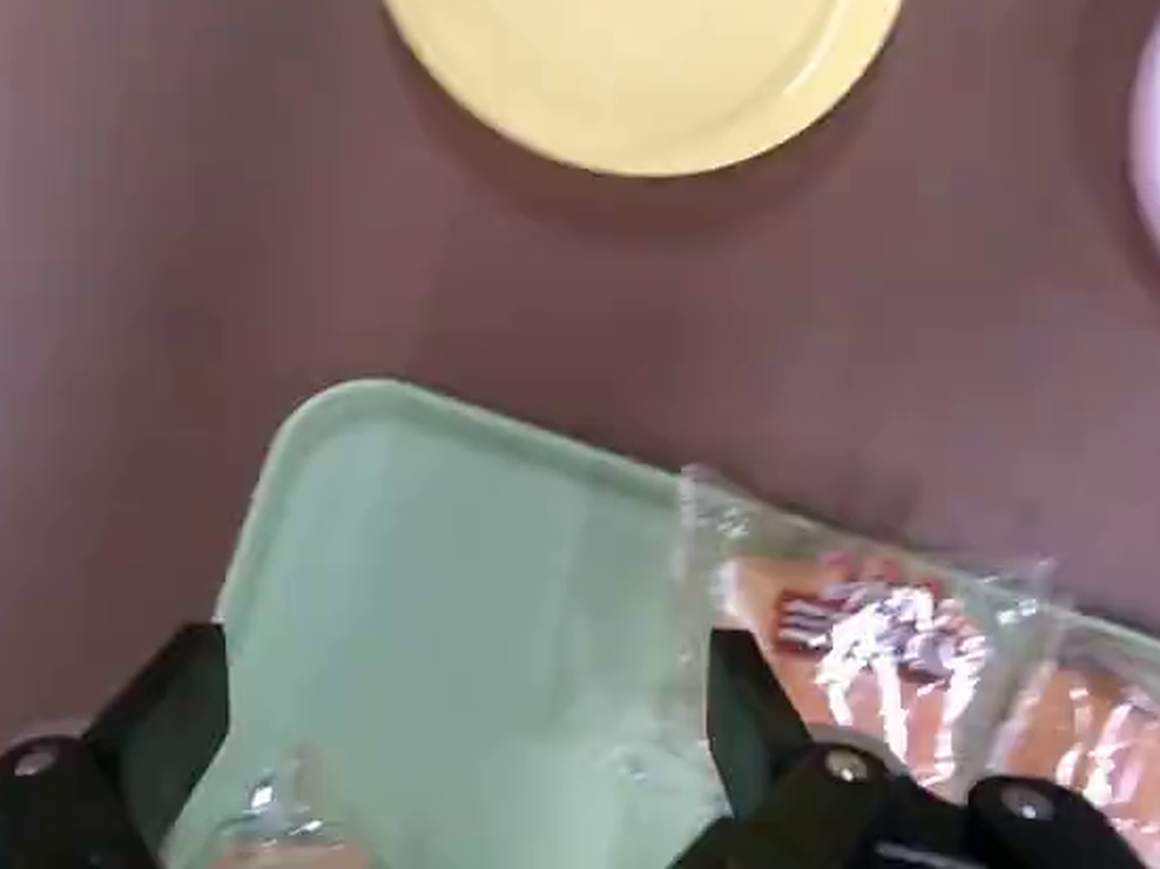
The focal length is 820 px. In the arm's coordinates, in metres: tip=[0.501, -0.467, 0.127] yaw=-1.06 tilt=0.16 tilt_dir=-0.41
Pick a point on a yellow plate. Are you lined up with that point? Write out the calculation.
Yellow plate: at (650, 15)
Spot straight below the gripper: (450, 512)
Error right in the image ≈ 0.069 m
Error up in the image ≈ 0.170 m
Image right, in the arm's axes = (cos(yaw), sin(yaw)) = (cos(-1.06), sin(-1.06)) = (0.489, -0.872)
Image up, in the arm's axes = (-sin(yaw), cos(yaw)) = (0.872, 0.489)
Move = error right × image right + error up × image up = 0.069 × (0.489, -0.872) + 0.170 × (0.872, 0.489) = (0.182, 0.023) m
New position = tip + move = (0.501, -0.467) + (0.182, 0.023) = (0.683, -0.444) m
Distance to move = √(0.182² + 0.023²) = 0.183 m
Lined up (within 0.02 m)? 0.183 ≥ 0.02, so no
